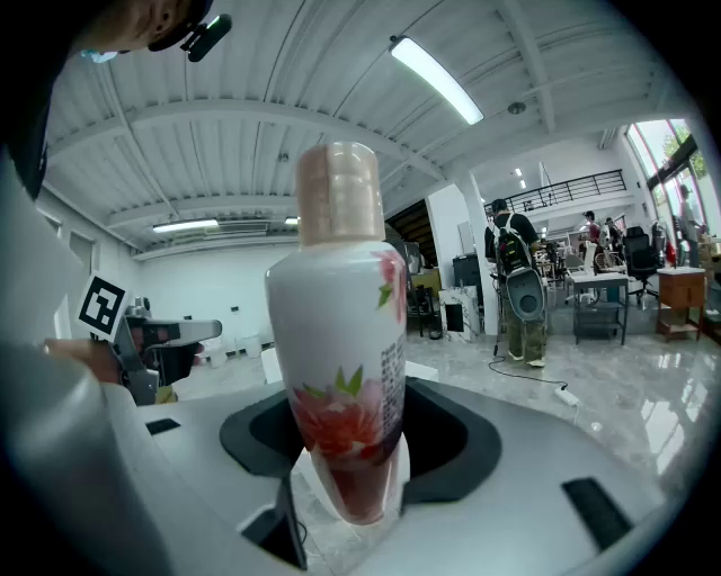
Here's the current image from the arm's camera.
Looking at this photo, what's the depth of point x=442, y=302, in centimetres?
250.4
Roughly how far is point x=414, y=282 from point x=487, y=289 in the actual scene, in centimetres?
145.0
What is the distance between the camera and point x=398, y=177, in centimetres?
267.2
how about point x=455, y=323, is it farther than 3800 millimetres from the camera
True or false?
false
